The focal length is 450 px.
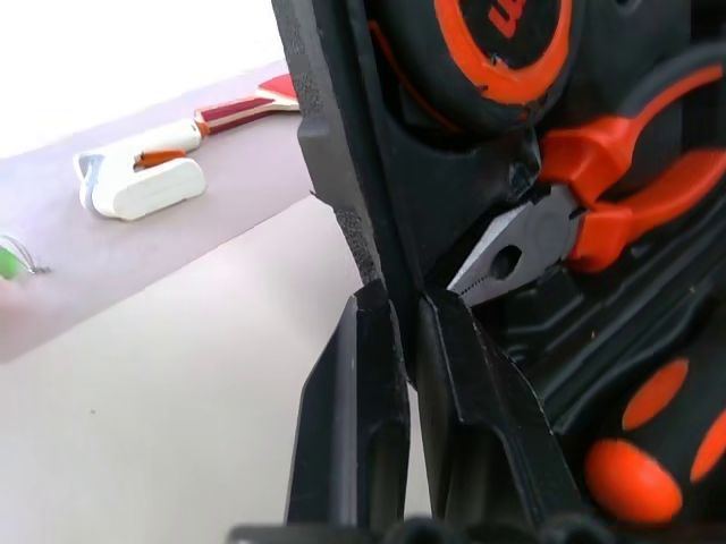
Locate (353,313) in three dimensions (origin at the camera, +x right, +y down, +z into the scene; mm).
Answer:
(-2, 7, 80)

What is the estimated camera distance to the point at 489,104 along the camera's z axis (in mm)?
90

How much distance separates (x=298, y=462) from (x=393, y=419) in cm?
1.4

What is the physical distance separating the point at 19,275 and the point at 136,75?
328mm

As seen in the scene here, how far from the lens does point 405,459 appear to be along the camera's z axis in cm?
6.4

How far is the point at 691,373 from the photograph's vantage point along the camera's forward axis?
0.377 feet

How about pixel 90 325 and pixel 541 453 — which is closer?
pixel 541 453

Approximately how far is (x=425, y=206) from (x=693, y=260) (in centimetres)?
9.8

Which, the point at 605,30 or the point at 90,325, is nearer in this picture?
the point at 605,30

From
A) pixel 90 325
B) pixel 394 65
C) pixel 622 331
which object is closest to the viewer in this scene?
pixel 394 65

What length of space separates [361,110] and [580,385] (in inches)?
3.66

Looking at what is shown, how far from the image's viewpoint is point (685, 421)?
10.6cm

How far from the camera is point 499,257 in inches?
4.29

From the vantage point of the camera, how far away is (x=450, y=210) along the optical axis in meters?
0.103

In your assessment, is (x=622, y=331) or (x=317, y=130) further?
(x=622, y=331)

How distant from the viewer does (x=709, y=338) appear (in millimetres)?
123

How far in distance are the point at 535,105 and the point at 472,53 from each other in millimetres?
24

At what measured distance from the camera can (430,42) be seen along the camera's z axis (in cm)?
7.7

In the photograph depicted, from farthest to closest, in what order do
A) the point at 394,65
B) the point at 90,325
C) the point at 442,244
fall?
1. the point at 90,325
2. the point at 442,244
3. the point at 394,65

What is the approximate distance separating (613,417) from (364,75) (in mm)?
102

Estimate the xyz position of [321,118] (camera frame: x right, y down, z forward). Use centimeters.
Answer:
(-0.8, -3.0, 8.6)

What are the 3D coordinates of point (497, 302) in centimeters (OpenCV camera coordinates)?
(3.5, 0.7, 11.4)

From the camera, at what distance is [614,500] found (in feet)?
0.332
